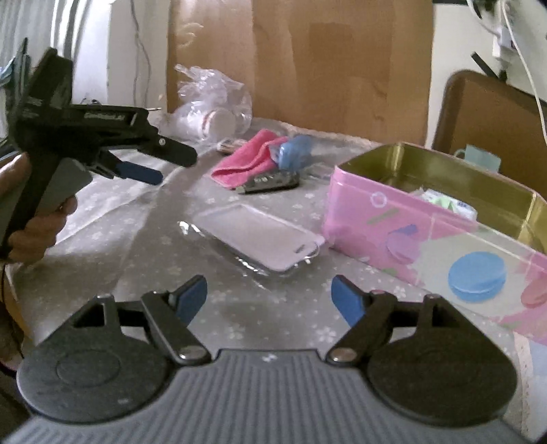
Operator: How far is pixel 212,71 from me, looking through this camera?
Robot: Seen from the camera, pixel 212,71 lies at a depth of 560 mm.
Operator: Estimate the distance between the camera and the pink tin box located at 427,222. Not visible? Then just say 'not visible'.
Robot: By my estimate, the pink tin box located at 427,222 is 153 mm from the camera.
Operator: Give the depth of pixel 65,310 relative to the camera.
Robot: Pixel 65,310 is at a depth of 133 mm.
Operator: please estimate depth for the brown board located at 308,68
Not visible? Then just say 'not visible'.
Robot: The brown board located at 308,68 sits 476 mm from the camera.
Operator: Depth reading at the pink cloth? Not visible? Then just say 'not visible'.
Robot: Looking through the camera, the pink cloth is about 381 mm away.
